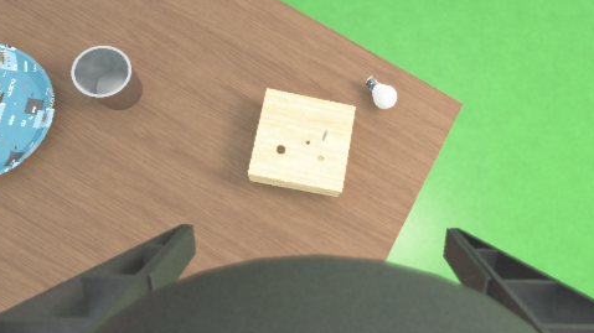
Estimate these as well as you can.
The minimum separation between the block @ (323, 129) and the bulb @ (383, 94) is 35 millimetres.
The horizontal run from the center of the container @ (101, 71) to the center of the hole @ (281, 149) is 216 millimetres.
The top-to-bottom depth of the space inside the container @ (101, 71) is 40 millimetres.
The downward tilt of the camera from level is 75°.
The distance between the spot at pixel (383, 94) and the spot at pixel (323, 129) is 94 millimetres.
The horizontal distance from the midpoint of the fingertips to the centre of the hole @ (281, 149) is 117 millimetres.
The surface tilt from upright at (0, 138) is 90°.
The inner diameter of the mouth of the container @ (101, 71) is 57 millimetres.
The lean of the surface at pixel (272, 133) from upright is 90°.
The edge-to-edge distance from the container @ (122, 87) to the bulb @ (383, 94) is 278 millimetres.
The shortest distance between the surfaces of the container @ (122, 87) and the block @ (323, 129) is 149 millimetres.
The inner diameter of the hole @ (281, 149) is 12 millimetres.
